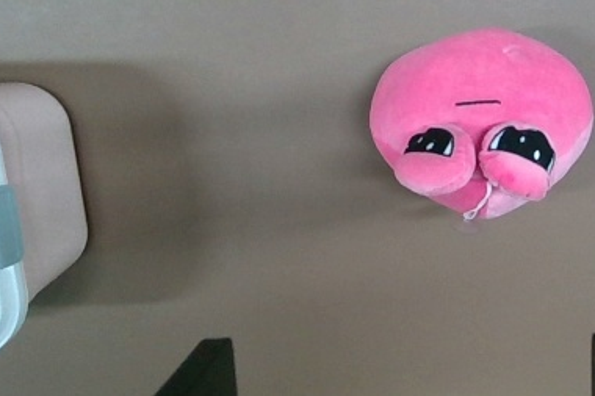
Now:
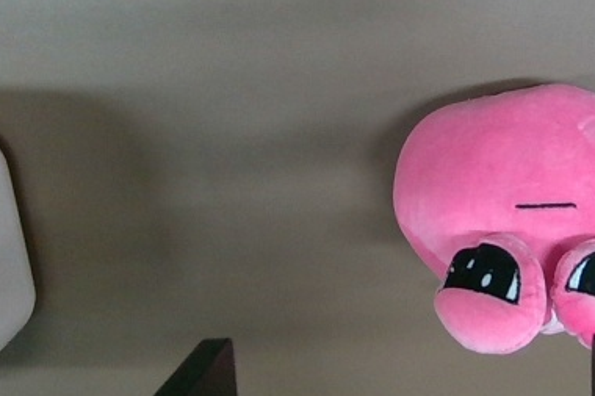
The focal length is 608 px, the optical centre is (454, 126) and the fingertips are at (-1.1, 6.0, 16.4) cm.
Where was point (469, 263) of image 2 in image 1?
[419, 139]
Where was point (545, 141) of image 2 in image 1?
[477, 59]
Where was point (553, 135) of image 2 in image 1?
[483, 55]
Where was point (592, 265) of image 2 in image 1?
[508, 134]
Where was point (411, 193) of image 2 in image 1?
[380, 110]
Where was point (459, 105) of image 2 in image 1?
[417, 48]
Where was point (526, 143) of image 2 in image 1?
[463, 61]
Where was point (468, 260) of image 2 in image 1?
[418, 138]
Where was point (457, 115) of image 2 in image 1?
[415, 52]
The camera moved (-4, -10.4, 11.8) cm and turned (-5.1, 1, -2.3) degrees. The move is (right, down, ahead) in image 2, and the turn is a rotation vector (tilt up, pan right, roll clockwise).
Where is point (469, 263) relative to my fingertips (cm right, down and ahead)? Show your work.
In image 1: (419, 139)
Lens distortion: small
Corrected for the turn = (419, 139) rotated by (5.1, -1, 2.3) degrees = (409, 83)
Disparity in y = 83 − 263 = -180 px
Pixels from centre = 83 − 126 = -43 px
Depth = (focal length × move down − pixels from centre × move ahead) / disparity = (608 × (-10.4) − (-43) × 11.8) / (-180) = (-6323.2 − (-507.4)) / (-180) = -5815.8 / (-180) = 32.3 cm
Right of the camera = (x − centre x) × depth / focal length = (469 − 454) × 32.3 / 608 = 0.8 cm
Down from the camera = (y − centre y) × depth / focal length = (263 − 126) × 32.3 / 608 = 7.3 cm
Offset = (right, down, depth) − fingertips = (0.8, 7.3, 32.3) − (-1.1, 6.0, 16.4) = (1.9, 1.3, 15.9) cm
Is that point where the fingertips would close? no
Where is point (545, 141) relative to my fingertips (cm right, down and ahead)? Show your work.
In image 1: (477, 59)
Lens distortion: small
Corrected for the turn = (477, 59) rotated by (5.1, -1, 2.3) degrees = (470, 4)
Disparity in y = 4 − 141 = -137 px
Pixels from centre = 4 − 126 = -122 px
Depth = (focal length × move down − pixels from centre × move ahead) / disparity = (608 × (-10.4) − (-122) × 11.8) / (-137) = (-6323.2 − (-1439.6)) / (-137) = -4883.6 / (-137) = 35.6 cm
Right of the camera = (x − centre x) × depth / focal length = (545 − 454) × 35.6 / 608 = 5.3 cm
Down from the camera = (y − centre y) × depth / focal length = (141 − 126) × 35.6 / 608 = 0.9 cm
Offset = (right, down, depth) − fingertips = (5.3, 0.9, 35.6) − (-1.1, 6.0, 16.4) = (6.4, -5.1, 19.2) cm
Is that point where the fingertips would close? no
